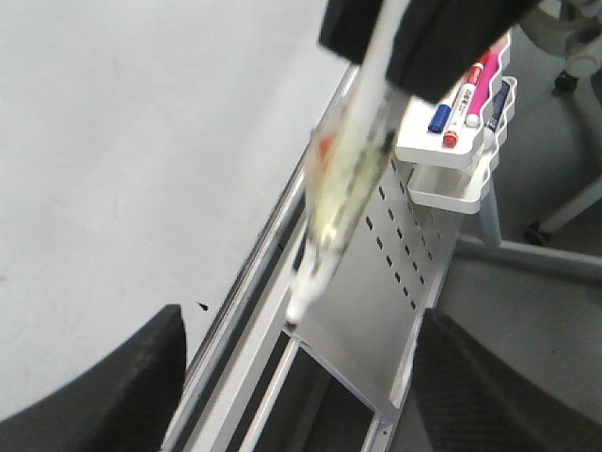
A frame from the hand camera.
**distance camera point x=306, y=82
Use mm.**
343 millimetres.

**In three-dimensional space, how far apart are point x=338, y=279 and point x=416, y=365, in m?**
0.333 metres.

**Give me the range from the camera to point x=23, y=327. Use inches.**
7.8 inches.

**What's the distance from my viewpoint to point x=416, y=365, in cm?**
11.2 centimetres.

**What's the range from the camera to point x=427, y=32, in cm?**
9.4 centimetres.

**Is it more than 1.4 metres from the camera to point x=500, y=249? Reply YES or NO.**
NO.

